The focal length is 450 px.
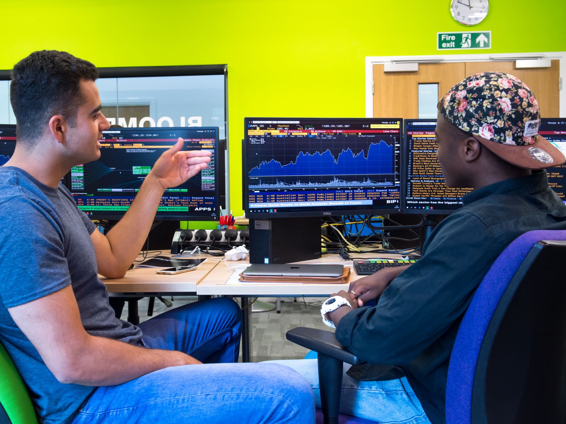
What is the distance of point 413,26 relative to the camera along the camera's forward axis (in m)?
4.69

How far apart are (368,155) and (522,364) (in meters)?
1.24

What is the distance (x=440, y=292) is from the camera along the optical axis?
84 centimetres

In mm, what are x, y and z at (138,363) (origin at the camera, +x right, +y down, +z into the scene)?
(-327, 342, 1016)

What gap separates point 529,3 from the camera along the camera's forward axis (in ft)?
15.0

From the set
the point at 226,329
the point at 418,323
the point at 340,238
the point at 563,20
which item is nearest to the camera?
the point at 418,323

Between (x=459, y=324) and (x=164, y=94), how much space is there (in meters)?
4.63

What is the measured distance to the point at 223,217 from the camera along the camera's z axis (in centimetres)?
274

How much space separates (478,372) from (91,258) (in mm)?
918

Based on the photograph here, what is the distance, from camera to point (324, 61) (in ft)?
15.7

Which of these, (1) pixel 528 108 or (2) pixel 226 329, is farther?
(2) pixel 226 329

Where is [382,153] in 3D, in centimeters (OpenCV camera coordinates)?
(43, -25, 195)

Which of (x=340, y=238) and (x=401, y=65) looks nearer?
(x=340, y=238)

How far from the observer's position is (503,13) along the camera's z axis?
462cm

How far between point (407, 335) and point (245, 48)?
14.5 feet

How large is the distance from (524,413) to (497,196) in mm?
414

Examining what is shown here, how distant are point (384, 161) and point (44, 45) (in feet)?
14.7

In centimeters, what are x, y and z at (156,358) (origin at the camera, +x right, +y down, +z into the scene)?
(-30, 35, 107)

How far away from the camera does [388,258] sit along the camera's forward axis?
6.36ft

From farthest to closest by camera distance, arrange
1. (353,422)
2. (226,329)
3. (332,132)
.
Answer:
1. (332,132)
2. (226,329)
3. (353,422)

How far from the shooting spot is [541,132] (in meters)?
1.91

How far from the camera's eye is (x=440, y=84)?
475 cm

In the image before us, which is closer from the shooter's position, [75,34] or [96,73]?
[96,73]
